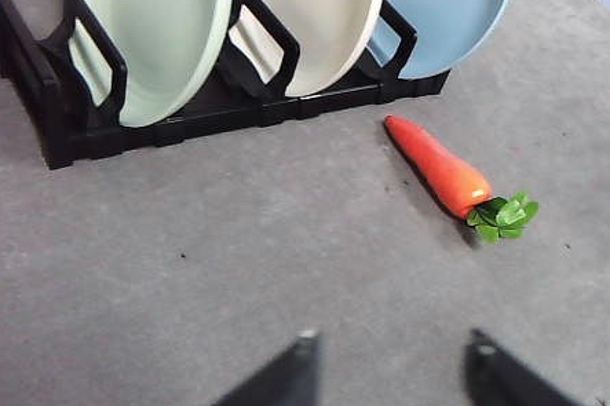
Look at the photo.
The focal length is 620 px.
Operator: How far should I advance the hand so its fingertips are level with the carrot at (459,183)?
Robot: Approximately 41.3 centimetres.
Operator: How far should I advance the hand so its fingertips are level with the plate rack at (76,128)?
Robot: Approximately 33.8 centimetres.
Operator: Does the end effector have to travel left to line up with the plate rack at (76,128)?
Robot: Yes.
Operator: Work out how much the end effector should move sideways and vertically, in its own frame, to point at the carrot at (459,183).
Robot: Right: 5.7 centimetres; down: 8.6 centimetres.
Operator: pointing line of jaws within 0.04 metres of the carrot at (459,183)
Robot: No.
